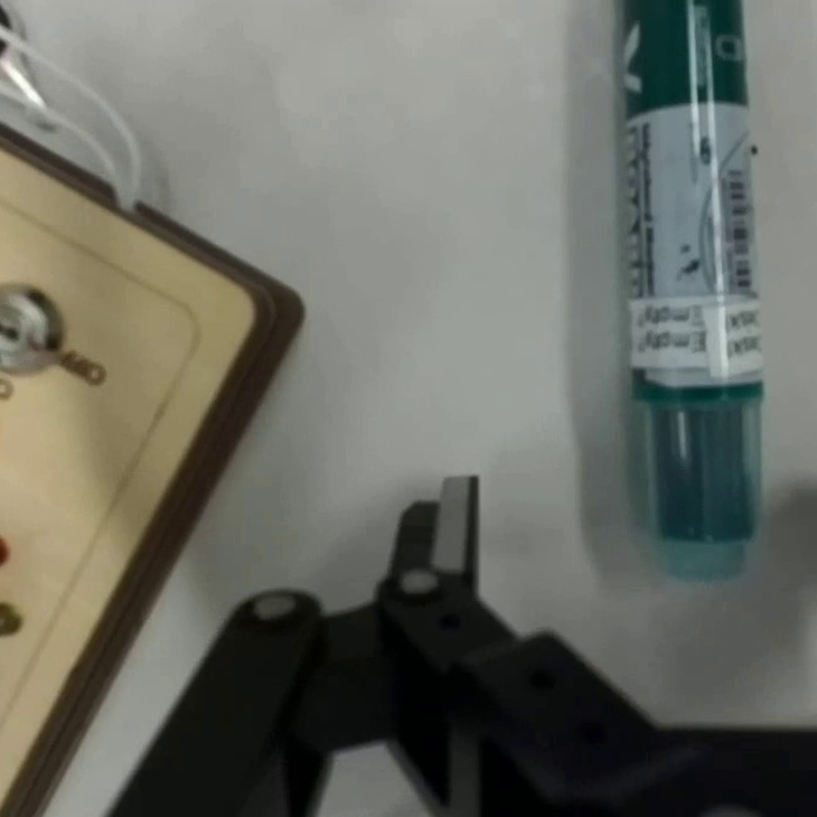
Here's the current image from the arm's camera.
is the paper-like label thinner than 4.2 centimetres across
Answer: Yes
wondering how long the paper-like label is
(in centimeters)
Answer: 4.7 centimetres
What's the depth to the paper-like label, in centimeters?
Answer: 14.6 centimetres
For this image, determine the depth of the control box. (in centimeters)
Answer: 14.8 centimetres
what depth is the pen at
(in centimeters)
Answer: 14.3 centimetres
